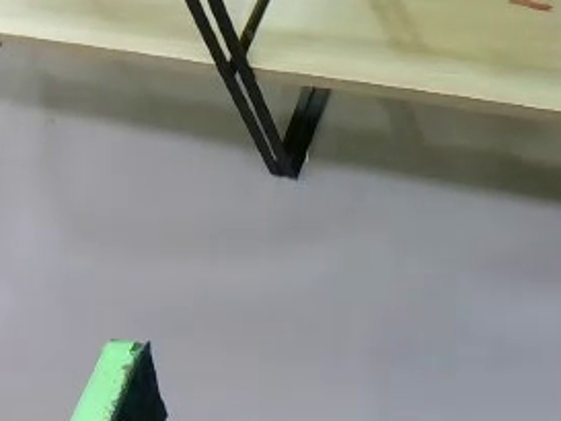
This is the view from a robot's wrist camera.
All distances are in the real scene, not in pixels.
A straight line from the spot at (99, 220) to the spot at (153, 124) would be 11.0 centimetres long.
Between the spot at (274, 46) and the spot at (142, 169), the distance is 23.2 centimetres.
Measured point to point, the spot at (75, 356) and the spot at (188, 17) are 30.5 centimetres apart.
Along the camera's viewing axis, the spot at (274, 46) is 51.8 centimetres out.
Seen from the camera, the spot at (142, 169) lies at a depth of 69.7 centimetres.
